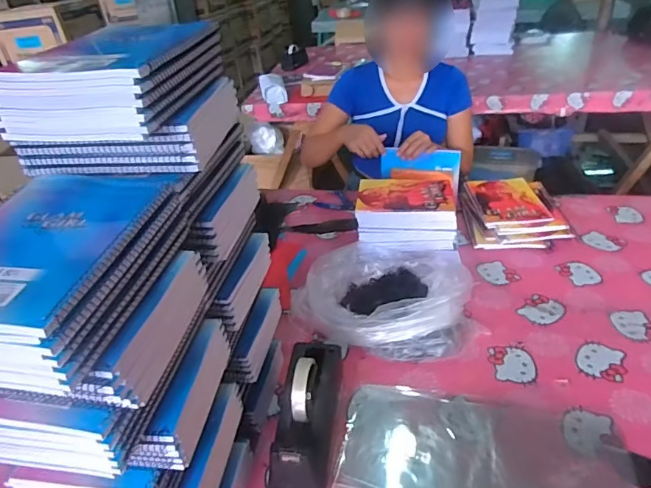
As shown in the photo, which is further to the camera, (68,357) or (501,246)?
(501,246)

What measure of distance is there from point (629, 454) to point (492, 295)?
0.371m

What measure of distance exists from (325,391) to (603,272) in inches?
26.91

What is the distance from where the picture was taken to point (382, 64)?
1.456 meters

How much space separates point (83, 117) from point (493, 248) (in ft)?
2.993

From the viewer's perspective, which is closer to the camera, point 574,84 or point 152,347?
point 152,347

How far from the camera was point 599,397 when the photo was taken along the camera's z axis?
763 millimetres

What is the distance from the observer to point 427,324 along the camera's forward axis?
32.72 inches

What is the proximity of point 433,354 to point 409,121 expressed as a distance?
79.7 cm

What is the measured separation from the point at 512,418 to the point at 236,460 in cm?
41.6

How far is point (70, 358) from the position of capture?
326 millimetres

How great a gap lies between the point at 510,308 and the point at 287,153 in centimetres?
194.6

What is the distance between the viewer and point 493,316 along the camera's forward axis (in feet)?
3.070

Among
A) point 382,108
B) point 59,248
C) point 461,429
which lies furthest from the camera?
point 382,108

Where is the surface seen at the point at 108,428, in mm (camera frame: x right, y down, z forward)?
(-173, 147, 383)

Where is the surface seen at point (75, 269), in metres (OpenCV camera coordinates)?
(-0.190, 0.019, 0.361)

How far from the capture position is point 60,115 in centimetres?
43.7

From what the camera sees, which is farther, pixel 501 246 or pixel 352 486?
pixel 501 246

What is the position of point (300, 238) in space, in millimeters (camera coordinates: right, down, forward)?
(-62, -15, 1194)

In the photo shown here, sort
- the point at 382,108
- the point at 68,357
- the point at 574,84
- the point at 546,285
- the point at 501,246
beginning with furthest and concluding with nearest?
the point at 574,84 > the point at 382,108 > the point at 501,246 > the point at 546,285 > the point at 68,357

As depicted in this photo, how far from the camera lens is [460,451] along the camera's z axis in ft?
2.325

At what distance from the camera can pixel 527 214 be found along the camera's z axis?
3.575ft

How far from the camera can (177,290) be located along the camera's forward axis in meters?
0.443
